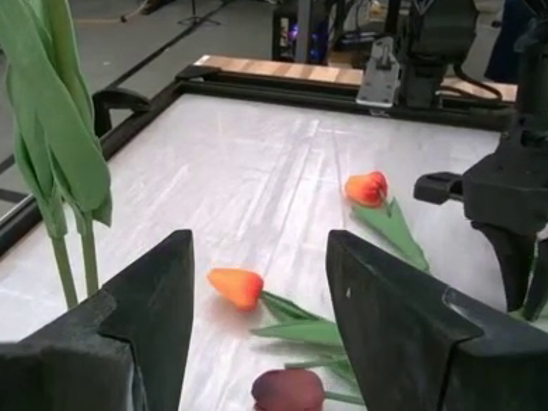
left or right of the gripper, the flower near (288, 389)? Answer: right
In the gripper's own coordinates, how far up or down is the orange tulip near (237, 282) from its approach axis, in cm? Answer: 15 cm down
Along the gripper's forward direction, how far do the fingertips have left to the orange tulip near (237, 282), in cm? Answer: ~22 cm
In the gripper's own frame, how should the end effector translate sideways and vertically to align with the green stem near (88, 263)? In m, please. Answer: 0.06 m left and 0.03 m down
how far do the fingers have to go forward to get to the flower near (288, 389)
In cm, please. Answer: ~12 cm
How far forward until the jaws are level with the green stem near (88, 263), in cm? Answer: ~4 cm
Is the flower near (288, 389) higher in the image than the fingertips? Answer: no
